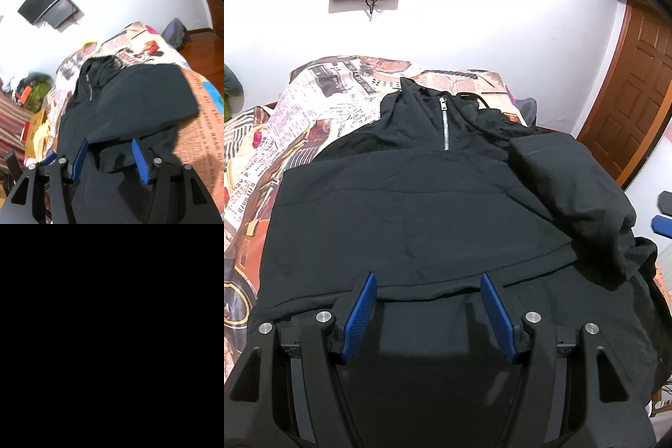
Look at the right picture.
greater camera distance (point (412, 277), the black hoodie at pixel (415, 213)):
the black hoodie at pixel (415, 213)
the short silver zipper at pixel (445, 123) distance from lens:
29 cm
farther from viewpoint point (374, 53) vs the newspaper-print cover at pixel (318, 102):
point (374, 53)
